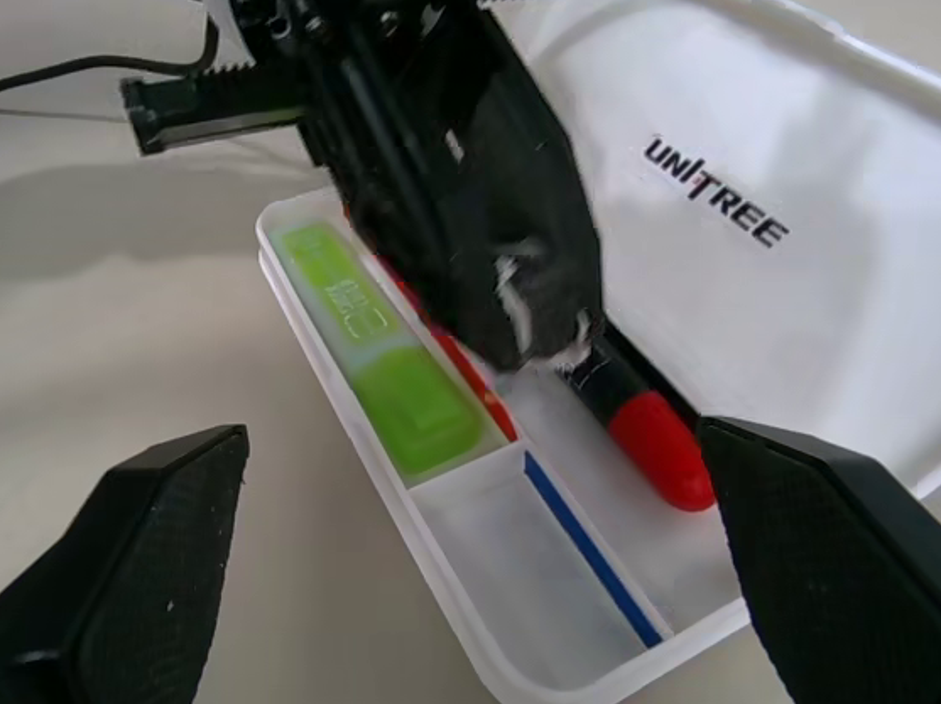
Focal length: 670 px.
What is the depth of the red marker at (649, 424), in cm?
17.6
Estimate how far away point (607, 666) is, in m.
0.148
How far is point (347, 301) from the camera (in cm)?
20.6
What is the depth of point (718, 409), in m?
0.178
